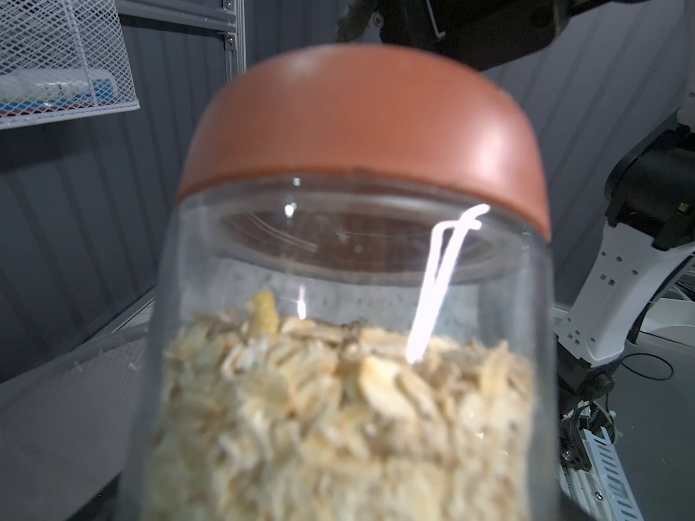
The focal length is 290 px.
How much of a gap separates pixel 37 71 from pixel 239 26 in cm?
47.2

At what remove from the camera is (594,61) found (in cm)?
54.8

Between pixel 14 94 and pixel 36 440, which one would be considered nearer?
pixel 36 440

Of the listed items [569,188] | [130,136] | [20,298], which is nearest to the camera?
[20,298]

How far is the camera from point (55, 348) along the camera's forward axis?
42.9 centimetres

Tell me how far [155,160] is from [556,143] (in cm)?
79.1

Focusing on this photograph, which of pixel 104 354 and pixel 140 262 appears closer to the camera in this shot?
pixel 104 354

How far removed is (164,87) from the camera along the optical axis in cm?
50.5

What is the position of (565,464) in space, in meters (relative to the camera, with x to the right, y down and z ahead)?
(0.324, 0.285, 0.461)

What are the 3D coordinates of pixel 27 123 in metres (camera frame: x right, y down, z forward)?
(-0.296, -0.119, 0.248)

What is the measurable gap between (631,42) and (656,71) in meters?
0.07

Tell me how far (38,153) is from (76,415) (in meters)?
0.38

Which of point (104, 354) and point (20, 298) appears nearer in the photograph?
point (104, 354)

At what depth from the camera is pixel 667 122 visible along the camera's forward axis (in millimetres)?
312

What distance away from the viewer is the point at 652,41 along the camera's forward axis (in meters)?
0.52

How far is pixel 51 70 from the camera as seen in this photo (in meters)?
0.27

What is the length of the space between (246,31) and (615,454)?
1.01 metres

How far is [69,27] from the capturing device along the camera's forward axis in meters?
0.27

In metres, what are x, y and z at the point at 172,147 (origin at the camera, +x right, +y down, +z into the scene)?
(-0.350, -0.211, 0.557)

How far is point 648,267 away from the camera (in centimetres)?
32.1

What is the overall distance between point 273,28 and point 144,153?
0.38 m

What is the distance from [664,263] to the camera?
12.40 inches

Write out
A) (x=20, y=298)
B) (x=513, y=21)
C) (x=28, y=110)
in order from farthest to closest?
1. (x=20, y=298)
2. (x=28, y=110)
3. (x=513, y=21)
